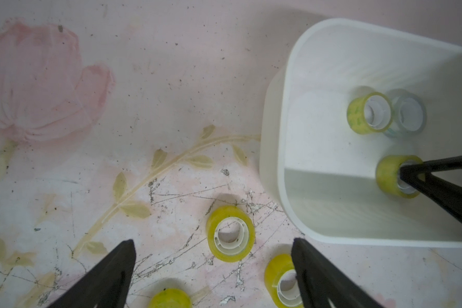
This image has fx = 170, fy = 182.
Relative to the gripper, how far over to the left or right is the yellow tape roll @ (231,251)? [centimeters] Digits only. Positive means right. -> 1.7
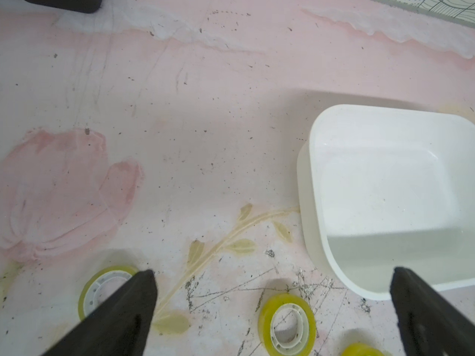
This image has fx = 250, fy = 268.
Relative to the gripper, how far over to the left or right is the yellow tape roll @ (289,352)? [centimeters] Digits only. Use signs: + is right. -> 1.3
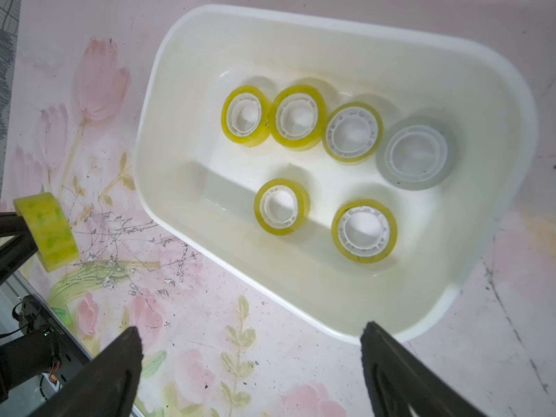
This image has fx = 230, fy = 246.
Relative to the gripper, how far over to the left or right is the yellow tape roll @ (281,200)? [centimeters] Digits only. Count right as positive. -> 2.9
